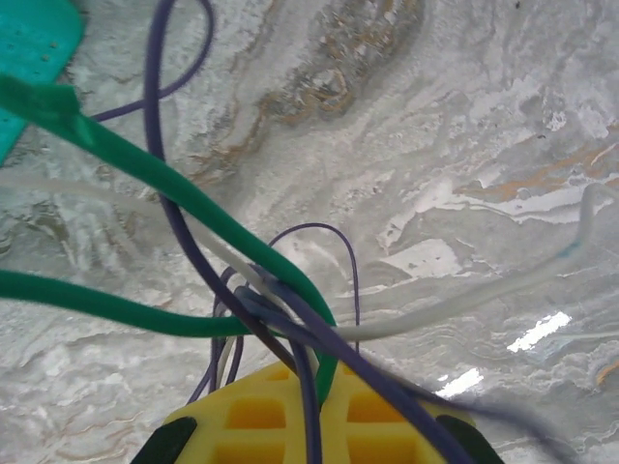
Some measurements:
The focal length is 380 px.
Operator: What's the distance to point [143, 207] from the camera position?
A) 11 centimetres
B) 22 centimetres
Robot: B
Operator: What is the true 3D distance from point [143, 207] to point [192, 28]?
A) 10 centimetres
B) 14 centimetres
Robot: A
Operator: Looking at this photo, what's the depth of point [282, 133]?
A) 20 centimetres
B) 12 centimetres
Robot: A
